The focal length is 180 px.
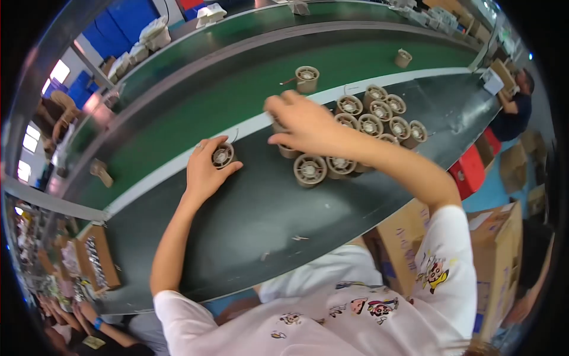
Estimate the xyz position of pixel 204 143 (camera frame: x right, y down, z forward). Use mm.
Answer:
(-143, -79, 313)

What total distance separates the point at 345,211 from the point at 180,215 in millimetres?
317

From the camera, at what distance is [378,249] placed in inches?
22.07

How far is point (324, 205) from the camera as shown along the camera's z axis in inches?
14.20

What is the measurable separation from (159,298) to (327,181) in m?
0.409

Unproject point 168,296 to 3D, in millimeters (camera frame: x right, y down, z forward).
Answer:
(-203, 199, 235)

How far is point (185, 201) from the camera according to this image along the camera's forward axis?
29.4 centimetres

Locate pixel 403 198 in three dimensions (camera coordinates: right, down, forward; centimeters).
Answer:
(27.9, 3.1, 34.8)

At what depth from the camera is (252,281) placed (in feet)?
1.066

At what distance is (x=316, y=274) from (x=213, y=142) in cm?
36.9

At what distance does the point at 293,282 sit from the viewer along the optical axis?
0.402 m

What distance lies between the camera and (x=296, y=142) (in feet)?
0.818

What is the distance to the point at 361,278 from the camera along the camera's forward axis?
0.360 m

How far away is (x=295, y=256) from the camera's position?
335mm

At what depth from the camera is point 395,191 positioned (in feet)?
1.153
